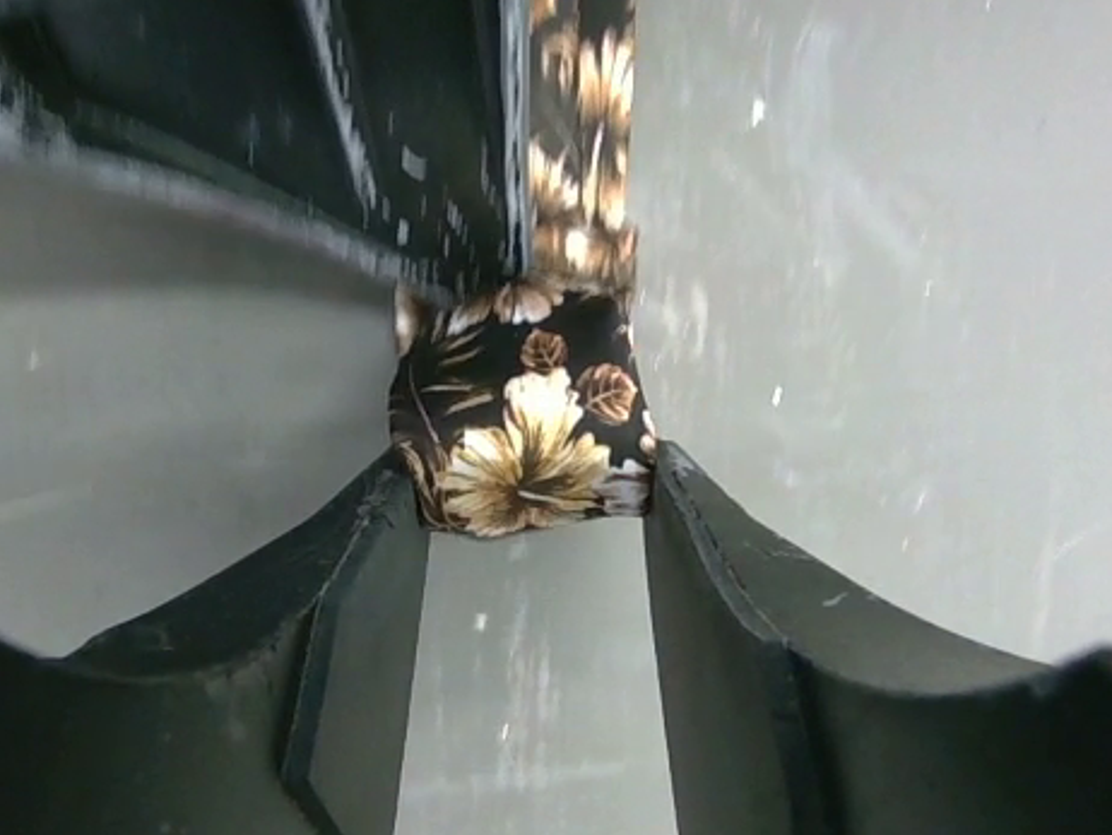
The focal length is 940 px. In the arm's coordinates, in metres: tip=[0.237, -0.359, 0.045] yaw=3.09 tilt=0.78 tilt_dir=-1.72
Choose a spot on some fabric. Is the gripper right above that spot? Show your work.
Fabric: pixel (523, 427)
Going straight down, the gripper lands at: (533, 466)
Gap right in the image ≈ -0.002 m
Gap up in the image ≈ 0.009 m
Image right, in the arm's axes = (cos(yaw), sin(yaw)) = (cos(3.09), sin(3.09)) = (-0.999, 0.052)
Image up, in the arm's axes = (-sin(yaw), cos(yaw)) = (-0.052, -0.999)
Move = gap right × image right + gap up × image up = -0.002 × (-0.999, 0.052) + 0.009 × (-0.052, -0.999) = (0.002, -0.009) m
Target = tip + move = (0.237, -0.359) + (0.002, -0.009) = (0.239, -0.368) m
Length of the move = √(0.002² + (-0.009)²) = 0.009 m
Lined up (within 0.02 m)? 0.009 < 0.02, so yes
